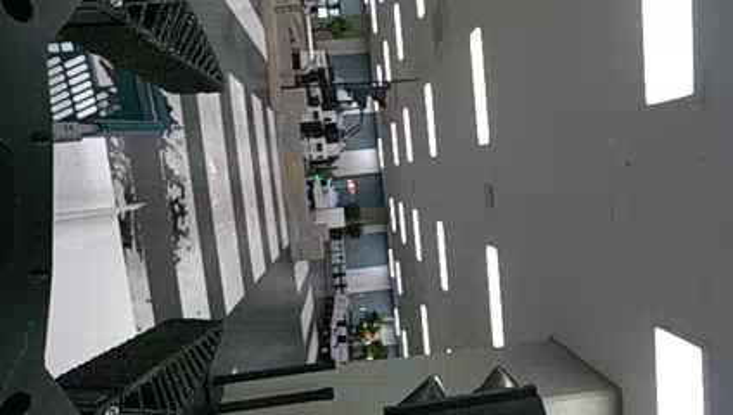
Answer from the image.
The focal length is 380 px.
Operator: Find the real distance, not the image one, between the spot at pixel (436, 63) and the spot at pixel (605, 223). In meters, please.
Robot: Measured in 3D, the distance from the spot at pixel (436, 63) to the spot at pixel (605, 223) is 4.175 meters.
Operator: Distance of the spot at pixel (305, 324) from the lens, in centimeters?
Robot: The spot at pixel (305, 324) sits 729.9 centimeters from the camera.
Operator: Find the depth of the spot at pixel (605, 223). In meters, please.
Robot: In camera coordinates, the spot at pixel (605, 223) has a depth of 2.337 meters.
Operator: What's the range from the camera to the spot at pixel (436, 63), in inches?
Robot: The range from the camera to the spot at pixel (436, 63) is 227.6 inches.
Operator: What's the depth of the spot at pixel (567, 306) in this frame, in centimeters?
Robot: Measured from the camera, the spot at pixel (567, 306) is 286.7 centimeters away.
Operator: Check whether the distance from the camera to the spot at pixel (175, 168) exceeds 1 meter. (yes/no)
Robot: yes
